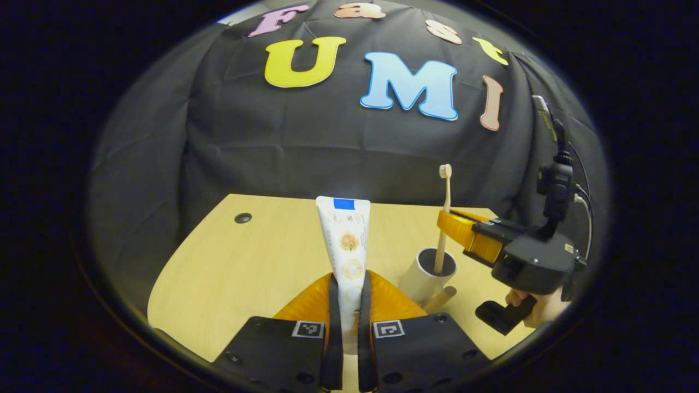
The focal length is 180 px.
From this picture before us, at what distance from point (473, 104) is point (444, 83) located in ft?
0.589

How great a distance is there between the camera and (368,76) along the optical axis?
53.8 cm

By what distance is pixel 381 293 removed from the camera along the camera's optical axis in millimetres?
102

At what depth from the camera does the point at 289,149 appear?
26.36 inches

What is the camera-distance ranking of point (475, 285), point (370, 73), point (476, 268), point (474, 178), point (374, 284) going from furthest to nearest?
point (474, 178)
point (370, 73)
point (476, 268)
point (475, 285)
point (374, 284)

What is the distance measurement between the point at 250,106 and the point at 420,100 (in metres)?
0.725

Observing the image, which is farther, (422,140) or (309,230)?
(422,140)

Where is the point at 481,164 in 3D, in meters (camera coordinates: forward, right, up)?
(0.698, 0.679, 0.223)

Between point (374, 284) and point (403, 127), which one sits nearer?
point (374, 284)

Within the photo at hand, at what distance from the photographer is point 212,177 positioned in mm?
677

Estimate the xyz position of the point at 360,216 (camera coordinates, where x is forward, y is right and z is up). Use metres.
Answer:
(0.120, 0.007, -0.011)

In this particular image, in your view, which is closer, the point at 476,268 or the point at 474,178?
the point at 476,268

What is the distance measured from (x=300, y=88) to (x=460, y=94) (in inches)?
28.02

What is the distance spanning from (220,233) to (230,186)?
40.9 centimetres

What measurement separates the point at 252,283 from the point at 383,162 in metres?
0.676

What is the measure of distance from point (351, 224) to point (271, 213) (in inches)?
20.73

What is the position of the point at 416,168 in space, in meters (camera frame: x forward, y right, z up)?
(0.732, 0.299, 0.174)

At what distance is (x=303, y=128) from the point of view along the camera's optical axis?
633 mm

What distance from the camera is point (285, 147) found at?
0.662 meters

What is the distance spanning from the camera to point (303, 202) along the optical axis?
66.1 cm

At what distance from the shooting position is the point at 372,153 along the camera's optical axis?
702 millimetres

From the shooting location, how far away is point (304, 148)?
67.5 centimetres

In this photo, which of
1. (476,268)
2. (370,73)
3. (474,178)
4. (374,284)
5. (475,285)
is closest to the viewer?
(374,284)
